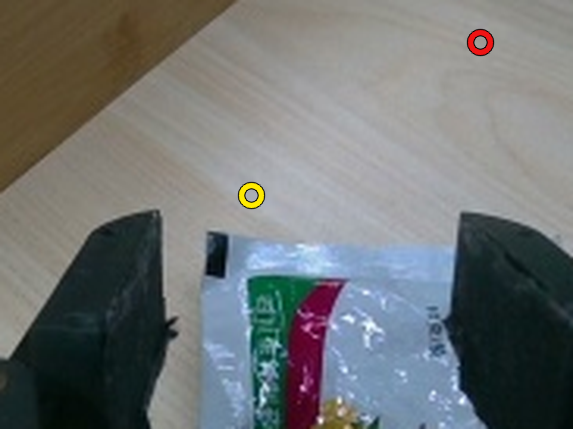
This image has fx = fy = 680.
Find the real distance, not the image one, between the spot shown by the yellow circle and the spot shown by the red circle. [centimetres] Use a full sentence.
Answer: A straight line from the spot shown by the yellow circle to the spot shown by the red circle would be 8.6cm long.
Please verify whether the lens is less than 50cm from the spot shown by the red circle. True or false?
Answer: True.
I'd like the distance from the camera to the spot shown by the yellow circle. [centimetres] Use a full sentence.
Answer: The camera sees the spot shown by the yellow circle at a depth of 17.5cm.
